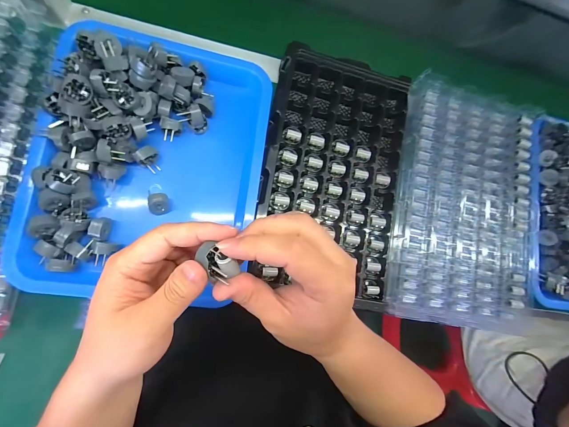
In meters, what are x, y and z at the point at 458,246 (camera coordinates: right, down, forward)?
(0.255, 0.049, 0.397)

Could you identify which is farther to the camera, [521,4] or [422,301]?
[521,4]

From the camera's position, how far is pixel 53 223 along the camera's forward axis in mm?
294

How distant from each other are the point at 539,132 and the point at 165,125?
24.22 inches

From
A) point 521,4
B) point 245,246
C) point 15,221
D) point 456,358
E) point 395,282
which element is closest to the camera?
point 245,246

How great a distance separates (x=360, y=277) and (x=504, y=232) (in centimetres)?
24.8

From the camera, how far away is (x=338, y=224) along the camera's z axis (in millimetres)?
377

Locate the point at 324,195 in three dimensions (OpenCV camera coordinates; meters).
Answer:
(0.056, -0.026, 0.379)

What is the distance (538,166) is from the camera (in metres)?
0.455

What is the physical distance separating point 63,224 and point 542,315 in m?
0.973

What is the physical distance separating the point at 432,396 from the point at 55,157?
20.24 inches

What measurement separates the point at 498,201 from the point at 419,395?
0.322 metres

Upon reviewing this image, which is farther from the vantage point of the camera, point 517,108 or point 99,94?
point 517,108

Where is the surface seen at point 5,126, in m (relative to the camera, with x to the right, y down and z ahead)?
(-0.284, -0.088, 0.264)

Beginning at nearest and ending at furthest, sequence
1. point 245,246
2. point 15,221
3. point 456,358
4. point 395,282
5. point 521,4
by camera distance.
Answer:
point 245,246
point 15,221
point 395,282
point 456,358
point 521,4

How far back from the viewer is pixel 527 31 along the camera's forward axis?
3.334 ft

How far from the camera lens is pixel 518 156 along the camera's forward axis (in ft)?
1.432

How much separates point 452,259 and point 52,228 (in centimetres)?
52.2

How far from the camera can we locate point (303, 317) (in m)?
0.184

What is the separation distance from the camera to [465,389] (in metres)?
0.804

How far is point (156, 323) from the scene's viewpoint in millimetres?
167

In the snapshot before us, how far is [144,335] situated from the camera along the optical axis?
0.165m

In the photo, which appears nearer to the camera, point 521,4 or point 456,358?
point 456,358
